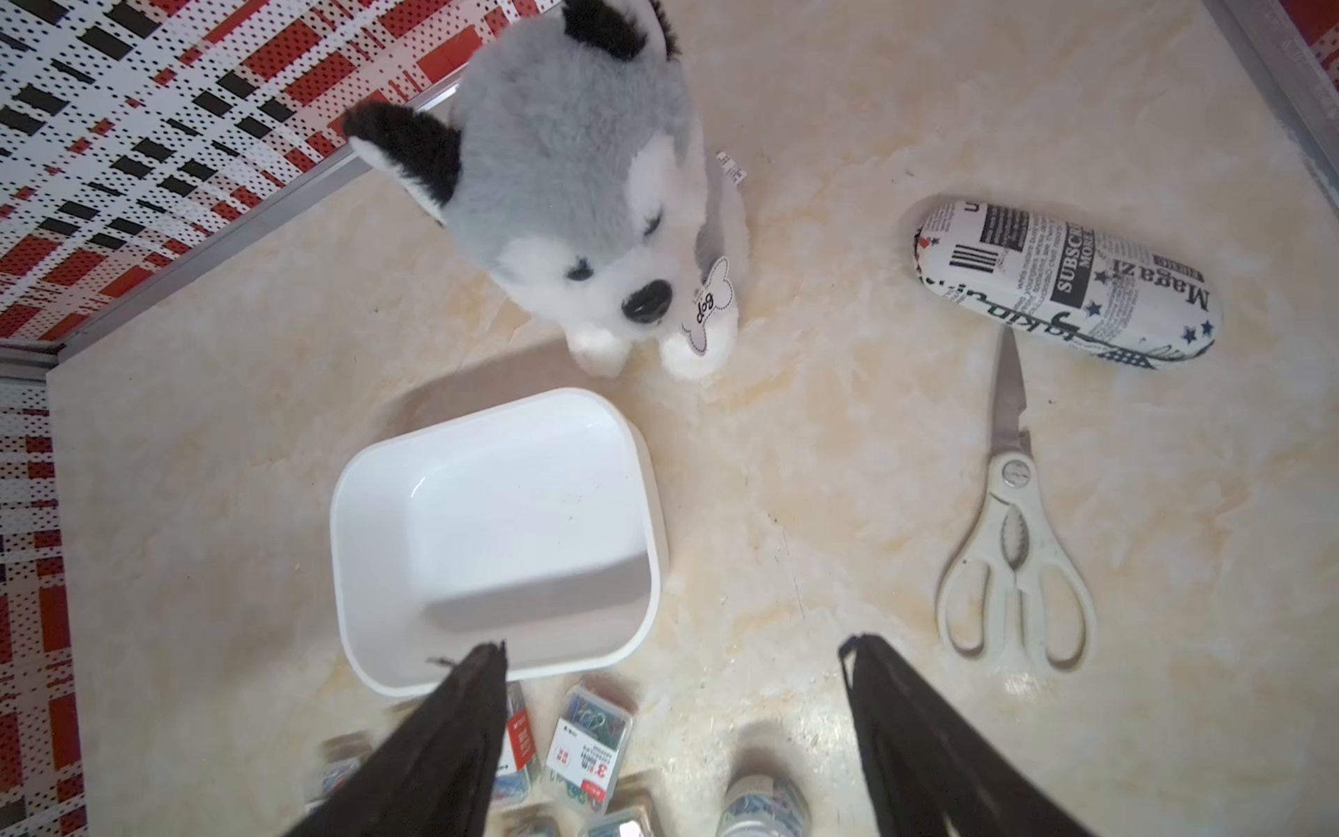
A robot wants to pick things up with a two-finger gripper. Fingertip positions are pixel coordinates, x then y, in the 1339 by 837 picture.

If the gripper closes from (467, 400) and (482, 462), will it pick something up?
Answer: Yes

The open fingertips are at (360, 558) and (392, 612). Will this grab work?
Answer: No

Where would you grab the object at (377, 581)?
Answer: [[474, 395], [482, 464]]

